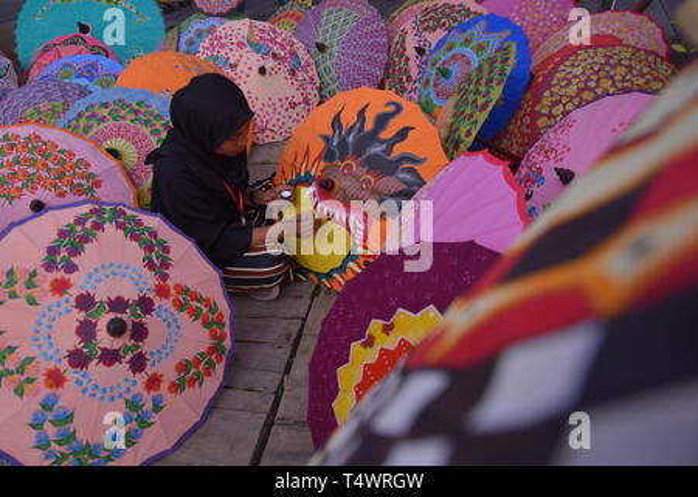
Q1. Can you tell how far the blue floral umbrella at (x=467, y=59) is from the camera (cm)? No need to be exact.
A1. Around 302cm

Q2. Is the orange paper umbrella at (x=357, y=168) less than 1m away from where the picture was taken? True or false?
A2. False

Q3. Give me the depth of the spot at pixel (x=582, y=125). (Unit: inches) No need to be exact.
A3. Around 91in

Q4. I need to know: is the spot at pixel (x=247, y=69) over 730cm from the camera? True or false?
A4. False

